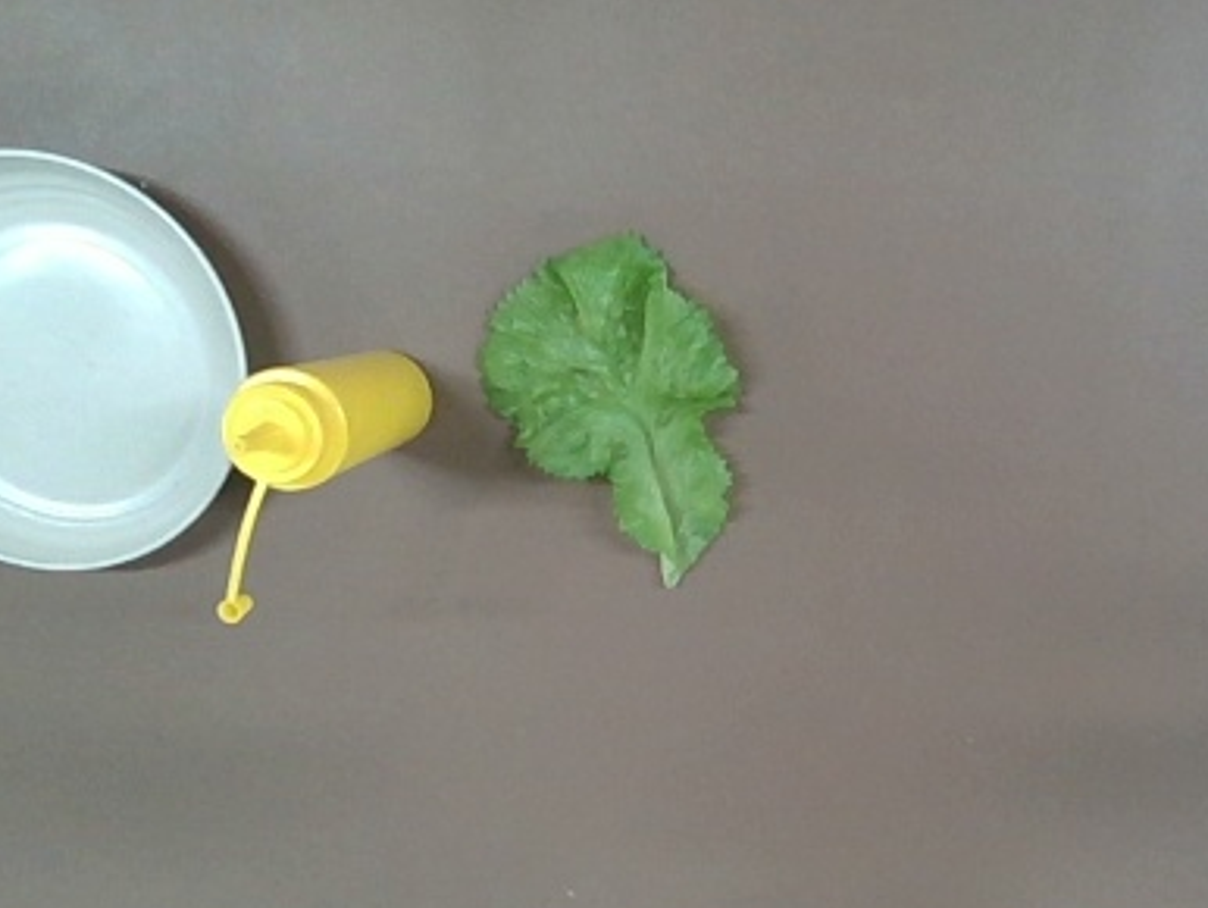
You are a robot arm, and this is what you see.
**Question:** Is the breadth of the leaf smaller than 300 millimeters?
**Answer:** Yep.

